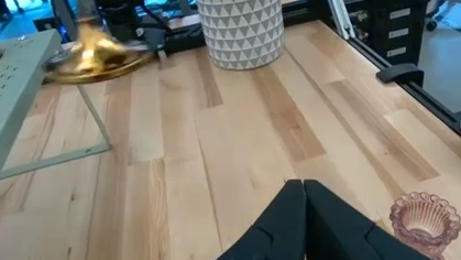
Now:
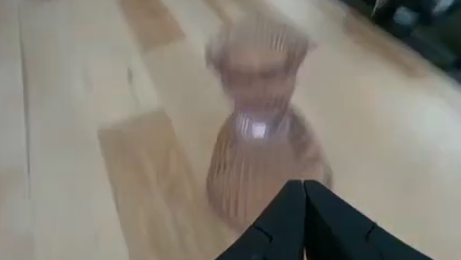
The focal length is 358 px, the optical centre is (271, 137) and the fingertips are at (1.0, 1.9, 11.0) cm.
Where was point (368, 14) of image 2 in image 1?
out of view
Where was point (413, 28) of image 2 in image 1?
out of view
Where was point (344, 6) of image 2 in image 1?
[458, 137]
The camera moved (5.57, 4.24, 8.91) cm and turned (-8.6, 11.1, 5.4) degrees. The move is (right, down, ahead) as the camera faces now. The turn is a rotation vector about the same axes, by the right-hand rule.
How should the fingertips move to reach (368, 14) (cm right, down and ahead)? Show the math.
Match in image 1: out of view, so can't triangulate
Depth by eye ≈ 30.2 cm
Right of the camera = (x − centre x) × depth / focal length = (368 − 271) × 30.2 / 358 = 8.2 cm
Down from the camera = (y − centre y) × depth / focal length = (14 − 137) × 30.2 / 358 = -10.4 cm
Offset = (right, down, depth) − fingertips = (8.2, -10.4, 30.2) − (1.0, 1.9, 11.0) = (7.2, -12.3, 19.2) cm
Between the fingers? no
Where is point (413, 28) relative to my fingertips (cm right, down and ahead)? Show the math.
Match in image 1: out of view, so can't triangulate
Depth by eye ≈ 28.5 cm
Right of the camera = (x − centre x) × depth / focal length = (413 − 271) × 28.5 / 358 = 11.3 cm
Down from the camera = (y − centre y) × depth / focal length = (28 − 137) × 28.5 / 358 = -8.7 cm
Offset = (right, down, depth) − fingertips = (11.3, -8.7, 28.5) − (1.0, 1.9, 11.0) = (10.3, -10.6, 17.5) cm
Between the fingers? no
